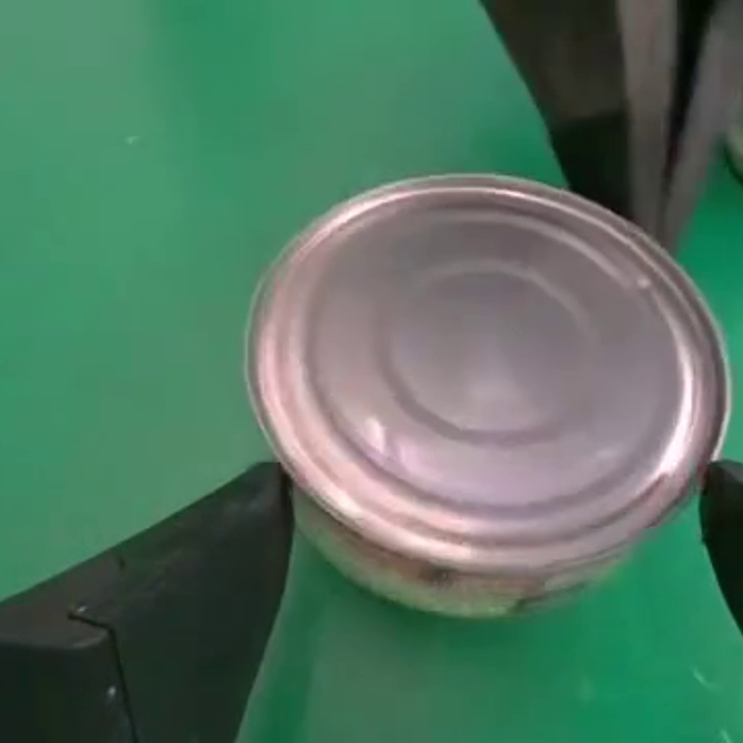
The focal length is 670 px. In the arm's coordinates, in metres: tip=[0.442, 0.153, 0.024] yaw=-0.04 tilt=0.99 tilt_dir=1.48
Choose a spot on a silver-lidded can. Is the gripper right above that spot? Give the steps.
Silver-lidded can: at (488, 382)
Going straight down, the gripper lands at: (500, 487)
Offset right in the picture ≈ -0.002 m
Offset up in the picture ≈ 0.016 m
Picture right, in the arm's axes = (cos(yaw), sin(yaw)) = (cos(-0.04), sin(-0.04)) = (0.999, -0.040)
Picture up, in the arm's axes = (-sin(yaw), cos(yaw)) = (0.040, 0.999)
Move = offset right × picture right + offset up × picture up = -0.002 × (0.999, -0.040) + 0.016 × (0.040, 0.999) = (-0.001, 0.016) m
New position = tip + move = (0.442, 0.153) + (-0.001, 0.016) = (0.441, 0.169) m
Length of the move = √((-0.001)² + 0.016²) = 0.016 m
Lined up (within 0.02 m)? 0.016 < 0.02, so yes
